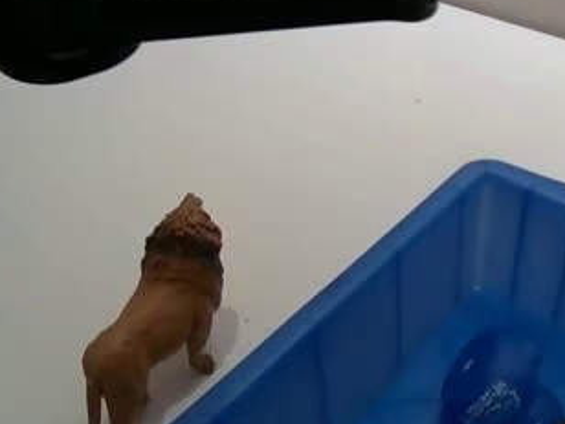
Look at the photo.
The estimated depth of pixel (129, 325) from the camera is 11 in.
From the viewpoint, pixel (188, 145) is farther than pixel (441, 232) by approximately 7 in.
From the look of it, pixel (415, 63) is 20 in from the camera.
From the camera's viewpoint, the farther of pixel (112, 246) and pixel (4, 364) is pixel (112, 246).
